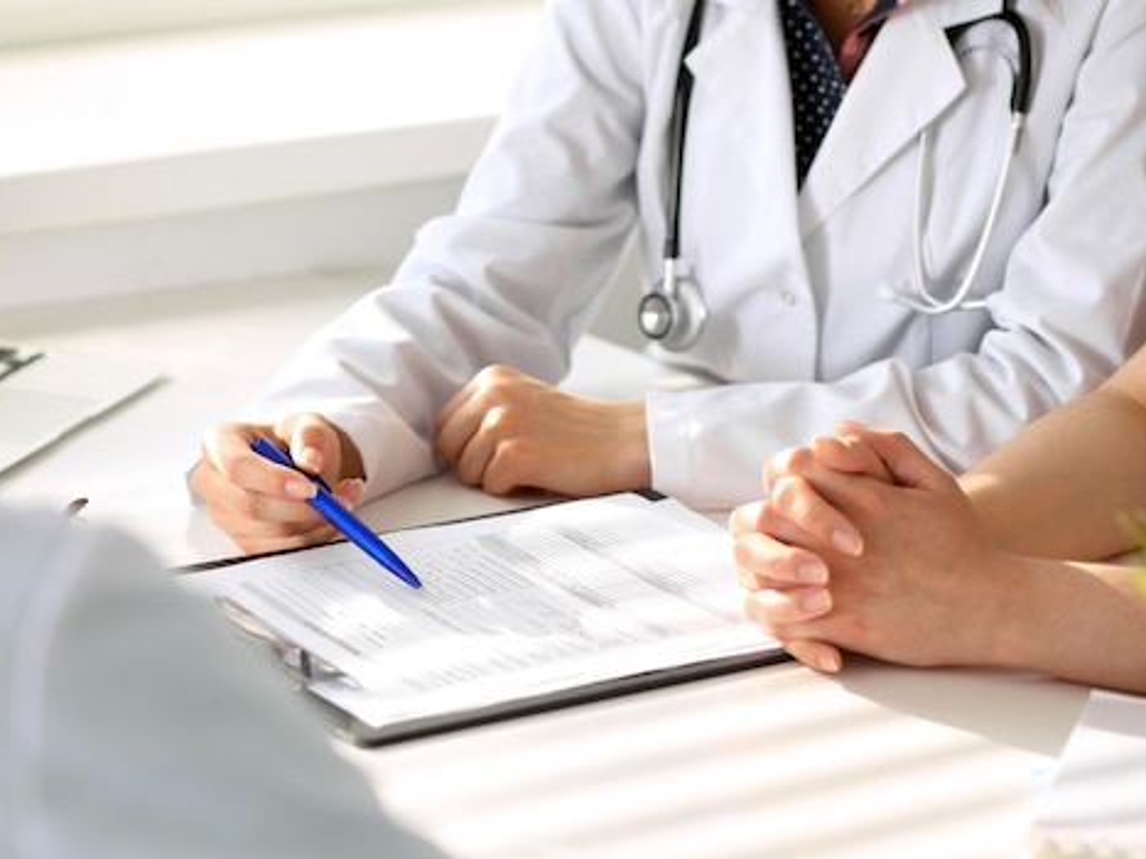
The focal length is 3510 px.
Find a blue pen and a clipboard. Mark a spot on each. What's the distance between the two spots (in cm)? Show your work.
Blue pen: at (339, 514), depth: about 207.8 cm
Clipboard: at (538, 590), depth: about 203.1 cm
Gap across the image: about 12.5 cm
Depth gap = 207.8 - 203.1 = 4.7 cm
Distance = sqrt(gap across the image^2 + depth gap^2) = sqrt(12.5^2 + 4.7^2) = 13.4 cm
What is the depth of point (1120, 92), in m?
2.315
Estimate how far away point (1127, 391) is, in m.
2.224
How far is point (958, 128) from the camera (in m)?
2.408
